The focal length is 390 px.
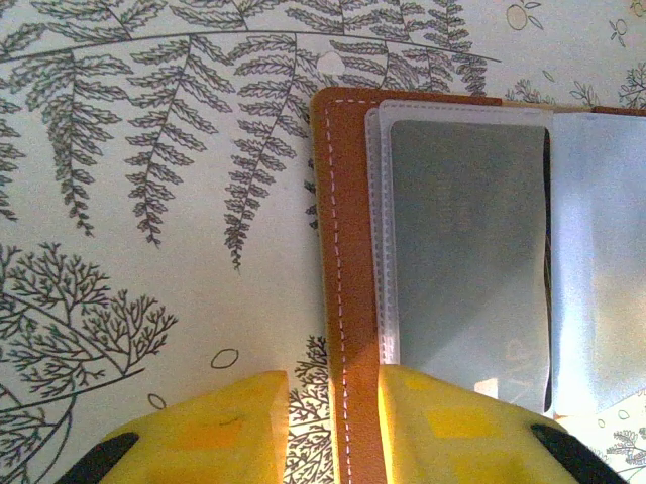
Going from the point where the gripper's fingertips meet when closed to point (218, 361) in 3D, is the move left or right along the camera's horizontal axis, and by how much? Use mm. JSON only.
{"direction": "left", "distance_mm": 26}

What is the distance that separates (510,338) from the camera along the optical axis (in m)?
0.115

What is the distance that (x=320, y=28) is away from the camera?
0.096m

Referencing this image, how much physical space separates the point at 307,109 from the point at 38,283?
2.67 inches

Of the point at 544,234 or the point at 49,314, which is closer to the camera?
the point at 49,314

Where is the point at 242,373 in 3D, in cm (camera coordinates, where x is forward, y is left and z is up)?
(9.1, 1.9, -3.0)

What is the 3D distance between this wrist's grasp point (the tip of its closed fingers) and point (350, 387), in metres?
0.008

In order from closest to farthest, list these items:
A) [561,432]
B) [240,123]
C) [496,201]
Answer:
[561,432], [240,123], [496,201]

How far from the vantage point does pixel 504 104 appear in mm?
120

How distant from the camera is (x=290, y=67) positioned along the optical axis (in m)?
0.093

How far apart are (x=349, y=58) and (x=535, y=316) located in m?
0.092

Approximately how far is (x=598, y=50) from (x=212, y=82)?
0.135 m

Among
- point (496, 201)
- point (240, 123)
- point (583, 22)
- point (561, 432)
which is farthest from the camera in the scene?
point (583, 22)

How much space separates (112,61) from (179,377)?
0.222ft

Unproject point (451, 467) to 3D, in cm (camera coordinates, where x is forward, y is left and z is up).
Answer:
(5.6, -1.8, -3.2)

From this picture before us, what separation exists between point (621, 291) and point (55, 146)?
0.169 metres

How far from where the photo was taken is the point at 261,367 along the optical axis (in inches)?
3.66

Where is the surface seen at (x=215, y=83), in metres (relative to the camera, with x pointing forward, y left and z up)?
(0.087, 0.025, 0.035)

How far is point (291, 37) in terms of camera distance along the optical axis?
9.3 cm

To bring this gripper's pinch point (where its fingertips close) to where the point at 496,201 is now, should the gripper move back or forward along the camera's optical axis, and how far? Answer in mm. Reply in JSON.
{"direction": "forward", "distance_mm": 18}

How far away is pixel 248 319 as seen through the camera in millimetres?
91

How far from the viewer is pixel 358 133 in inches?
3.83

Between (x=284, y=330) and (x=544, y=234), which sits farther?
(x=544, y=234)

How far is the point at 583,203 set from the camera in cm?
12.6

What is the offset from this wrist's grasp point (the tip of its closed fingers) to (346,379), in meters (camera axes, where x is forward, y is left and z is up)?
(0.005, -0.003, 0.000)

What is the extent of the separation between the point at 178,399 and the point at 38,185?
0.052 metres

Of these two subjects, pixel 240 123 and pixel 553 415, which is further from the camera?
pixel 553 415
